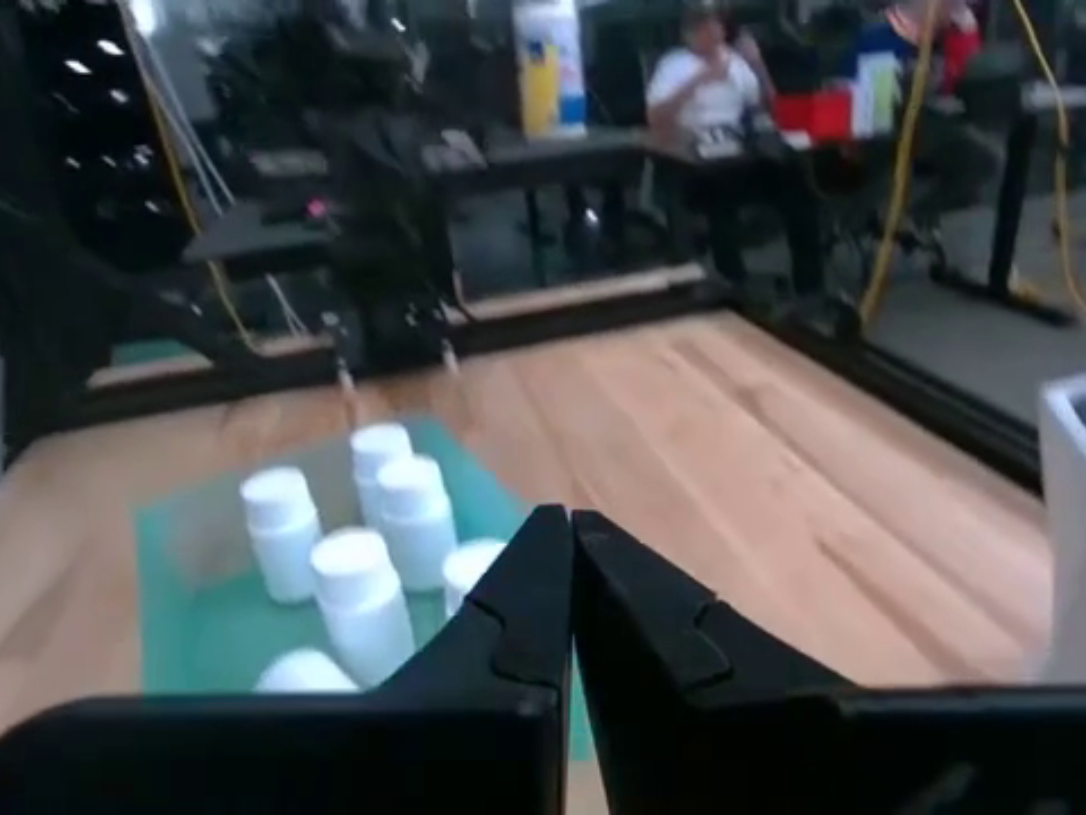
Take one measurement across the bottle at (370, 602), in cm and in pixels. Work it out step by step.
Physical size ≈ 3.7 cm
Opposite edges: (325, 618), (402, 592)
Size in pixels = √((402 - 325)² + (618 - 592)²) = 81 px
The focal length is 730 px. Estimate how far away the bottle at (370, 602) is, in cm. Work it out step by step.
Depth = focal length · physical size / size in pixels = 730 · 3.7 / 81 = 33.3 cm
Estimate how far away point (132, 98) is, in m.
3.25
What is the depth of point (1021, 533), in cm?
40.5
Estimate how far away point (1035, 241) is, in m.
3.43
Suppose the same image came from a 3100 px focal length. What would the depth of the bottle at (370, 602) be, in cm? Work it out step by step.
Depth = focal length · physical size / size in pixels = 3100 · 3.7 / 81 = 141.6 cm
